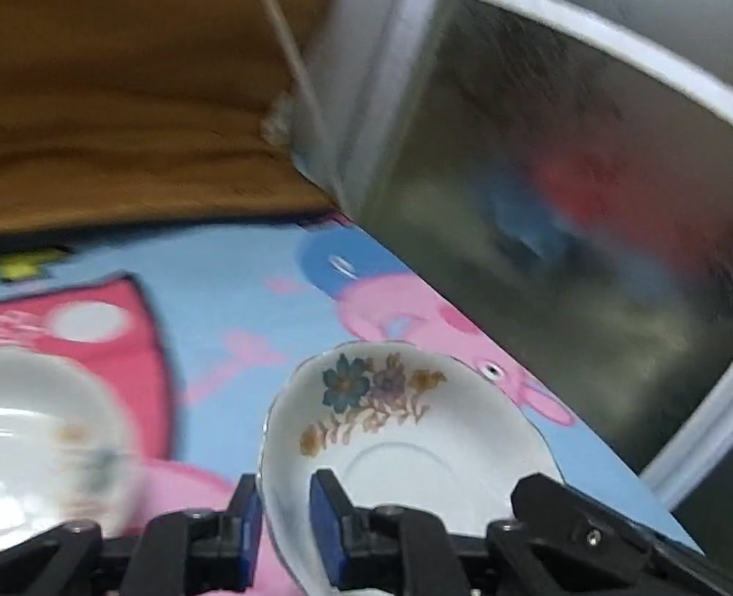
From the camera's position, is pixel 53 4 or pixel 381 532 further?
pixel 53 4

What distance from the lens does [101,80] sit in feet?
1.188

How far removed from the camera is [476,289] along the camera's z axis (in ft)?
1.789

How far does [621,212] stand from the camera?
0.425 m

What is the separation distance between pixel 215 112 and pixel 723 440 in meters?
0.504

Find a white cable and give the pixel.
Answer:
(273, 4)

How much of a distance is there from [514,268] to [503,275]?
0.59 inches

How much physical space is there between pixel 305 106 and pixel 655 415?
1.489 feet

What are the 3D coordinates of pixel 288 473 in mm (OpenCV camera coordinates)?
(-20, 47, 139)

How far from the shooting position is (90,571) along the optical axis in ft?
0.242

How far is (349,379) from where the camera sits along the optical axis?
16.7 cm

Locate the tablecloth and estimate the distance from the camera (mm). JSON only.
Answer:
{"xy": [207, 295], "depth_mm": 305}

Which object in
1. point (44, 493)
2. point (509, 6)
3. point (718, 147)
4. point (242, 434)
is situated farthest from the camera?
point (509, 6)

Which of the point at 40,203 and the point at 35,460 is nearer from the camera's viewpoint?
the point at 35,460

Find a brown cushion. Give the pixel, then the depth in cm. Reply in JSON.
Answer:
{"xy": [91, 75], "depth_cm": 35.3}

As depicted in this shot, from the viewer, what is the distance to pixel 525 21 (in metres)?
0.436

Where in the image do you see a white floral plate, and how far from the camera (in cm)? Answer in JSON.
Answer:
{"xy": [397, 442], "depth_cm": 17.4}

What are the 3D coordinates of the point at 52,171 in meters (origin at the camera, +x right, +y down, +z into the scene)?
(-0.229, -0.101, 0.350)

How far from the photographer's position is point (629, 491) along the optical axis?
0.299 m

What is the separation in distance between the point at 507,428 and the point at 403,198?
425 mm

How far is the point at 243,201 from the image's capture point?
399 mm
